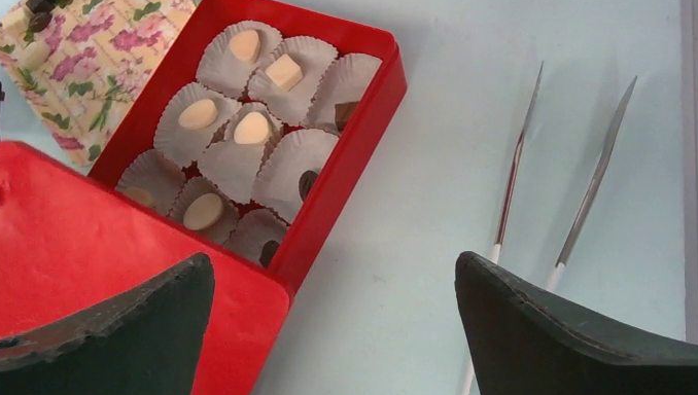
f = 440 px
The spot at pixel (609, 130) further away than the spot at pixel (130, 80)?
no
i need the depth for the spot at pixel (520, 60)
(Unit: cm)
Maybe 38.4 centimetres.
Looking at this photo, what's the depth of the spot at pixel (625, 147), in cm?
Looks like 33.8 centimetres.
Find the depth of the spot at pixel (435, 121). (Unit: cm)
38.3 centimetres.
